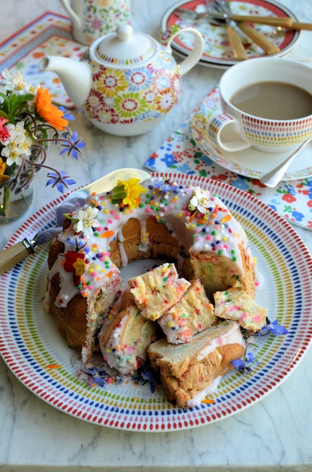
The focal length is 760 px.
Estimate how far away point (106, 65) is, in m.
1.009
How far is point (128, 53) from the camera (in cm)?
100.9
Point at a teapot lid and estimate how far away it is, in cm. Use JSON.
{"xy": [124, 47], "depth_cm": 101.0}
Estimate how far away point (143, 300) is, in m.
0.803
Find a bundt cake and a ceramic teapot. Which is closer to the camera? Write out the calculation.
Bundt cake: at (140, 238), depth ≈ 90.9 cm
Ceramic teapot: at (127, 79), depth ≈ 100.6 cm
Compare the depths: 90.9 < 100.6
Closer: bundt cake
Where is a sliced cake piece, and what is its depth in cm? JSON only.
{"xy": [197, 362], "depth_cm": 78.7}
